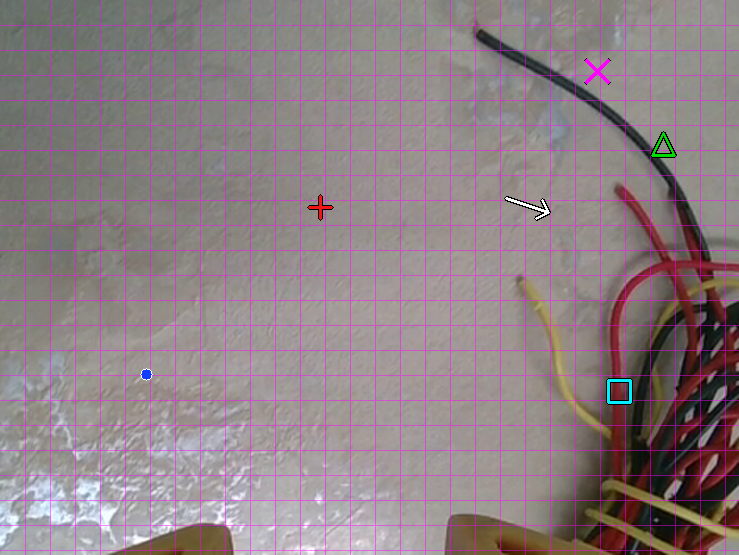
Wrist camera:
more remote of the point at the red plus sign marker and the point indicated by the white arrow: point indicated by the white arrow
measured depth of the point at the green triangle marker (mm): 252
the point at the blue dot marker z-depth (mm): 163
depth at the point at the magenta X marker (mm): 233
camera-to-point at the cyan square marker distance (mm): 244
